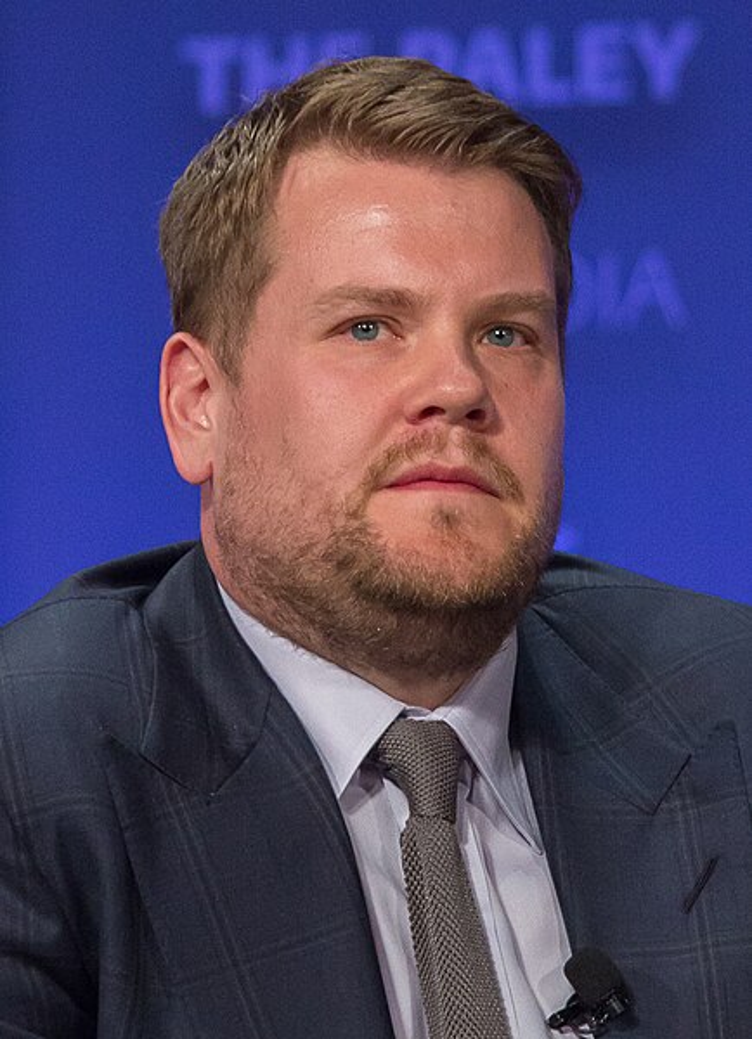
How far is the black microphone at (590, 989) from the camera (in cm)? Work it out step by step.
Edge pixels: (590, 949), (590, 1038)
Actual size across the view ≈ 3.6 cm
Size in the image = 1038 - 949 = 89 px
Focal length ≈ 8870 px
Depth = focal length · actual size / size in the image = 8870 · 3.6 / 89 = 358.8 cm
